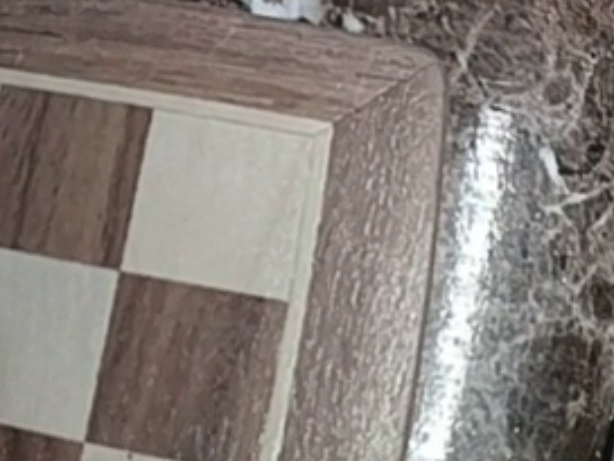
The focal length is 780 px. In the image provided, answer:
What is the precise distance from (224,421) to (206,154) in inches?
1.85

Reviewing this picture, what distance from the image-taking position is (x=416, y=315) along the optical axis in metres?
0.138

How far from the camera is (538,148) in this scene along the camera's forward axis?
0.175 meters

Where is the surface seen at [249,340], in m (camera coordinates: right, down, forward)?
(-0.010, 0.019, 0.132)

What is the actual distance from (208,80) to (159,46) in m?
0.012

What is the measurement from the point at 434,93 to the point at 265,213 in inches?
1.61

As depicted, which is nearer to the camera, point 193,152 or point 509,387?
point 193,152

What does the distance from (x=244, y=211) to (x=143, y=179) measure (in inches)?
0.75

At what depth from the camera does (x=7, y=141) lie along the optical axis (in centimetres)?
13.3

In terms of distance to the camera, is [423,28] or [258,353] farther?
[423,28]

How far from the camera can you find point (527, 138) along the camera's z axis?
17.5 centimetres

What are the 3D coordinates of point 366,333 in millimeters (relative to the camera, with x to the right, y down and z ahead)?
(11, 18, 136)

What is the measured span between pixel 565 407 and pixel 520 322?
2.2 centimetres

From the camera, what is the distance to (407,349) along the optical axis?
5.36 inches

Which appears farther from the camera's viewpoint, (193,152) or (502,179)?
(502,179)

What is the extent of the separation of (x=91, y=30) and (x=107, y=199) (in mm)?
34

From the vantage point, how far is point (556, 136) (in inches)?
6.93

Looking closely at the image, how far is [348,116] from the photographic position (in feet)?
0.471

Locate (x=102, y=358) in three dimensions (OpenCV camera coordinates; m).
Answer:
(-0.034, 0.022, 0.128)

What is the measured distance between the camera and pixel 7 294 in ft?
0.419

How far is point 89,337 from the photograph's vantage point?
0.421 feet
